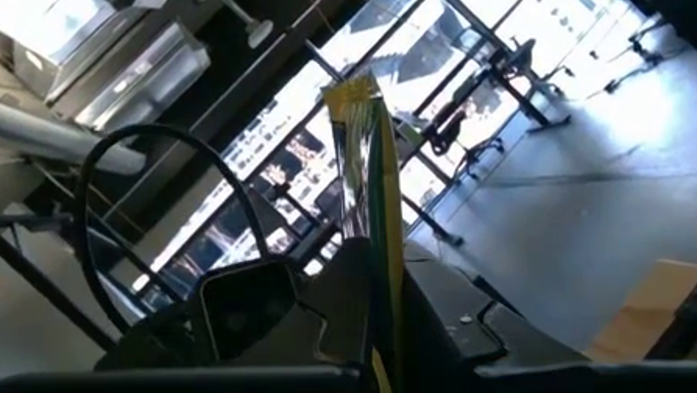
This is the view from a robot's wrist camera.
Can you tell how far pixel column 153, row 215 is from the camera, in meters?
That's 4.676 m.
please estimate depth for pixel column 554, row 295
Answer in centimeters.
That's 260.0 cm.
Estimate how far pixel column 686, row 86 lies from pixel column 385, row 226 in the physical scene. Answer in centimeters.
Around 373.8 cm, point to point.
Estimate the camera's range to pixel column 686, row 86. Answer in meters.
Somewhere near 3.122 m.
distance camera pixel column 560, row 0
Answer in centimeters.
Maybe 455.7 cm.
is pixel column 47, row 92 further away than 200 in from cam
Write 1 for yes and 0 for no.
0
